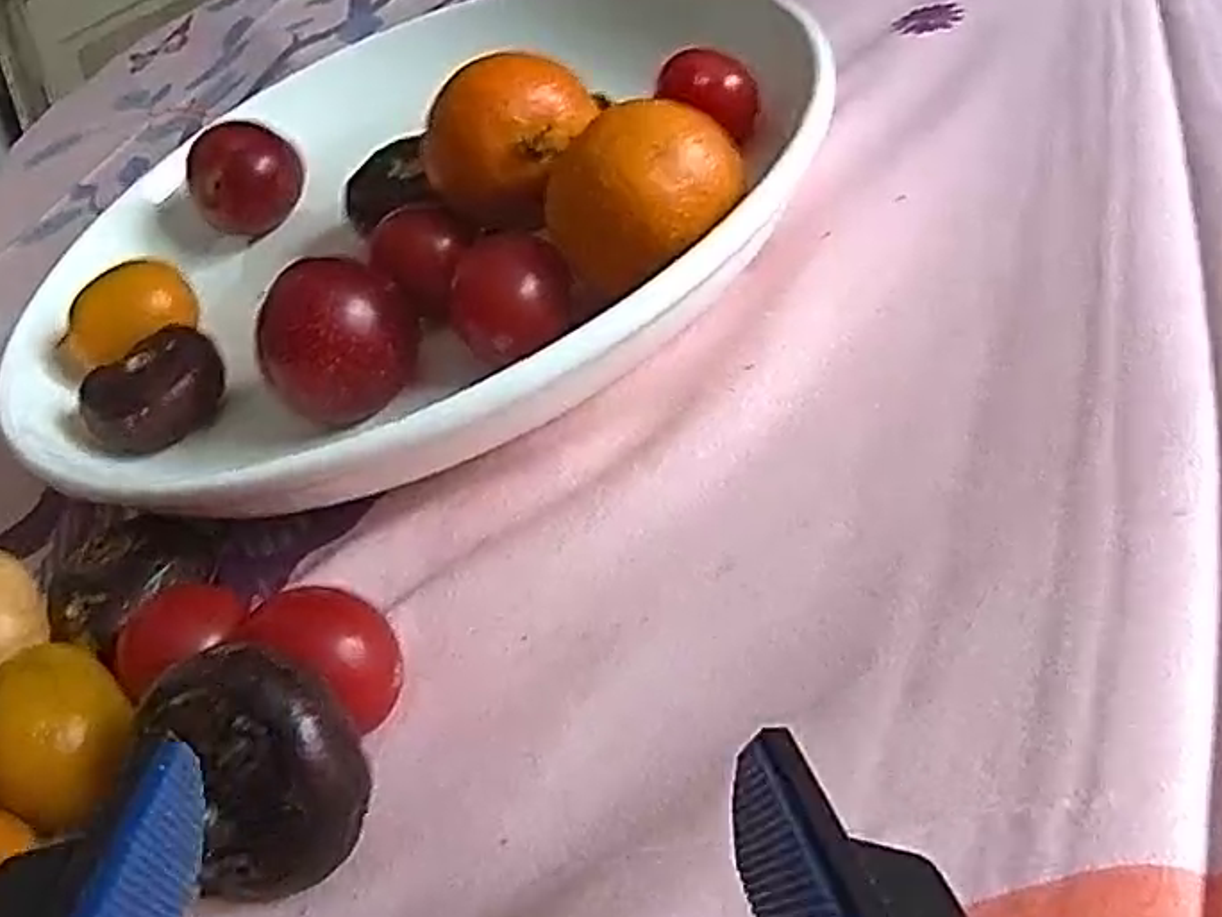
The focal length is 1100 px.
If I poke the right side of the small orange @ [647, 177], as seen in the image, does it move closer to the cherry tomato @ [320, 630]?
yes
Would the cherry tomato @ [320, 630] have to move leftward in the picture to reach its centre?
no
